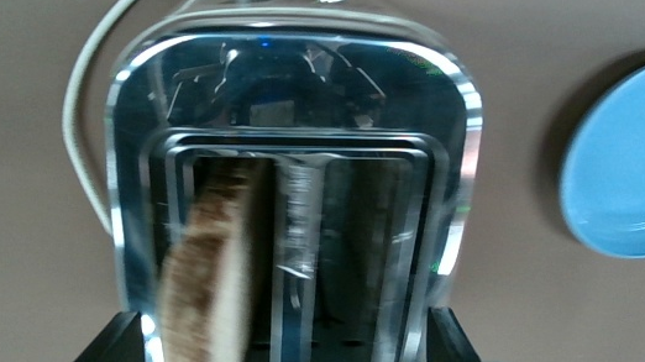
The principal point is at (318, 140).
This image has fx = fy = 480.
Operator: Write the position of the toaster relative to the camera as x, y, z, in mm, using the axes x forward, y right, z down.
Robot: (177, -9, -25)
